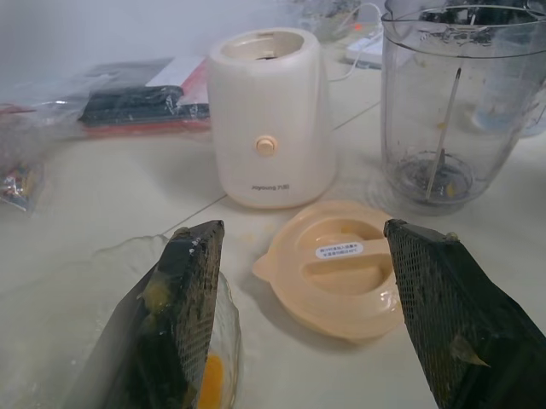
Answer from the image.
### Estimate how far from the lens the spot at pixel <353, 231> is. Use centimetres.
29.7 centimetres

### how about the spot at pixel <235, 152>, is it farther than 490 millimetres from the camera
no

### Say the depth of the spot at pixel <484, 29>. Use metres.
0.193 metres

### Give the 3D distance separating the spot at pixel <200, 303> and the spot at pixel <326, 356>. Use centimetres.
17.7 centimetres

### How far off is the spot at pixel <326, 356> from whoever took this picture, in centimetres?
22.2 centimetres

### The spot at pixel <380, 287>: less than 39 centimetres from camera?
yes

